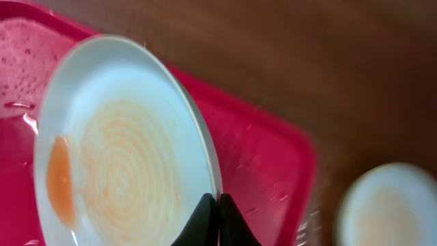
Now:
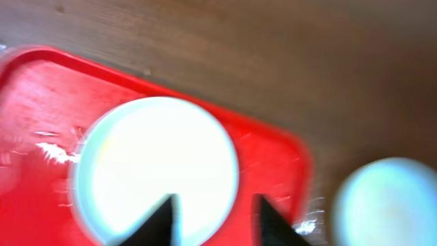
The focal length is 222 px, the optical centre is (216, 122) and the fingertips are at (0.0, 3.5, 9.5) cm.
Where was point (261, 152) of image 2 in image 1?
[265, 146]
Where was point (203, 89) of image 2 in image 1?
[205, 69]
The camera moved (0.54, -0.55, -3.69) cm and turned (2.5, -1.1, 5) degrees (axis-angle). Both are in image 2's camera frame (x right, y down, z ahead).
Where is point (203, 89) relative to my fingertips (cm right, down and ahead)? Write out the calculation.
In image 1: (205, 69)
Lens distortion: small
Without the rotation = (205, 69) rotated by (-2.5, 1.1, -5) degrees = (205, 80)
Disparity in y = 80 − 89 = -9 px, too small to triangulate
Estimated depth ≈ 31.5 cm
Right of the camera = (x − centre x) × depth ÷ focal length = (203 − 216) × 31.5 ÷ 222 = -1.8 cm
Down from the camera = (y − centre y) × depth ÷ focal length = (89 − 122) × 31.5 ÷ 222 = -4.7 cm
Offset = (right, down, depth) − fingertips = (-1.8, -4.7, 31.5) − (0.0, 3.5, 9.5) = (-1.8, -8.2, 22.0) cm
Between the fingers? no
